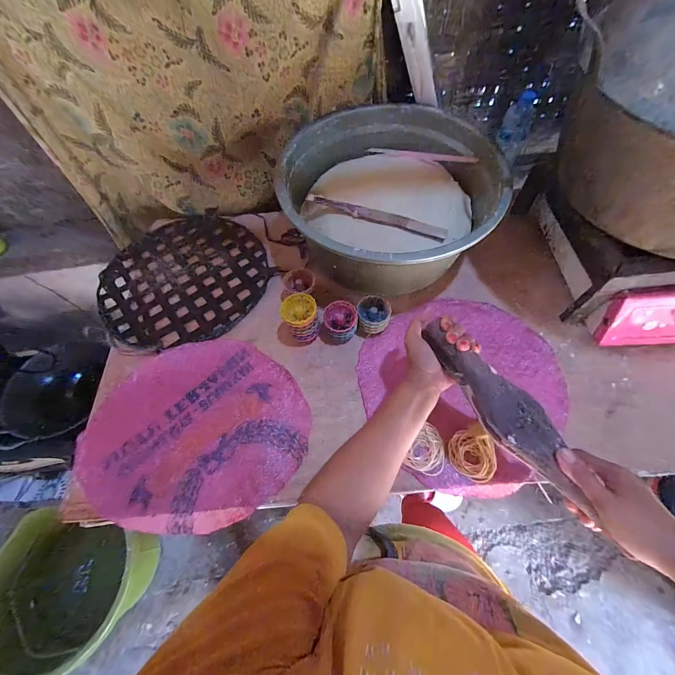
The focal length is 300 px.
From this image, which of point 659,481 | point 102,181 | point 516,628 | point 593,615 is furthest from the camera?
point 593,615

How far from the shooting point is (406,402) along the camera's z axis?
409 millimetres

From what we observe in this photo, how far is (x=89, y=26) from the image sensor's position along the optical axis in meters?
0.478

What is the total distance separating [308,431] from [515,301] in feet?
1.555

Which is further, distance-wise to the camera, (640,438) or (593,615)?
(593,615)

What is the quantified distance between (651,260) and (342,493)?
22.00 inches

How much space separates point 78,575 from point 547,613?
1833 millimetres

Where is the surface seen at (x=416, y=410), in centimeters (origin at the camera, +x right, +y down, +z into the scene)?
(10.9, 10.1, 40.7)

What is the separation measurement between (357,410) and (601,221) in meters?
0.482

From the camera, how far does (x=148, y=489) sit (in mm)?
466

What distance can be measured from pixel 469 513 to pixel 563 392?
961mm

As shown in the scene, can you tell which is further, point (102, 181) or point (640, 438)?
point (102, 181)

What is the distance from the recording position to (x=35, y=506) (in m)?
1.031

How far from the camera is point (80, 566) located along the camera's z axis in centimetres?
122.0

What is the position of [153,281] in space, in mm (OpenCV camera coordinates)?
(-412, -126, 661)

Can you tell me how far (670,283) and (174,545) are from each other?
1.668m

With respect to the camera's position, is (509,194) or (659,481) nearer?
(509,194)

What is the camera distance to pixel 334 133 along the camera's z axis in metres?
0.627

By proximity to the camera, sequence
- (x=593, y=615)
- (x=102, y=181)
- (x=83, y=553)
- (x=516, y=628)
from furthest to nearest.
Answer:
(x=83, y=553) > (x=593, y=615) > (x=102, y=181) > (x=516, y=628)

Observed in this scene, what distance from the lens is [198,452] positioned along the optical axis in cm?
48.4

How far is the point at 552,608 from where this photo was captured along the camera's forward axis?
1.072 meters

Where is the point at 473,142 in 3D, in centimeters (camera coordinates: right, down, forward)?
(27.3, -39.1, 59.4)

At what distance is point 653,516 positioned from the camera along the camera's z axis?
11.06 inches
